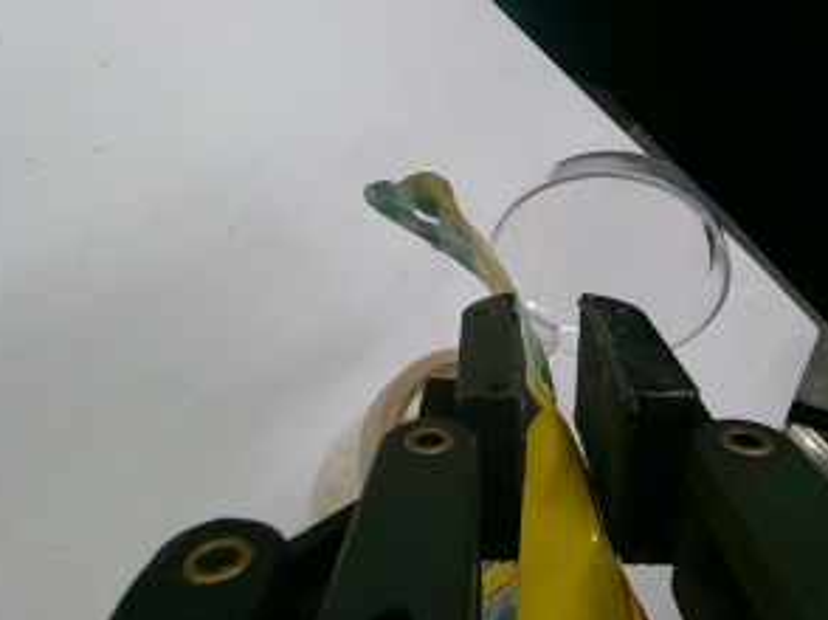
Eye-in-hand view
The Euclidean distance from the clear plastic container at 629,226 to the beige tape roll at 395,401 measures 98 mm.
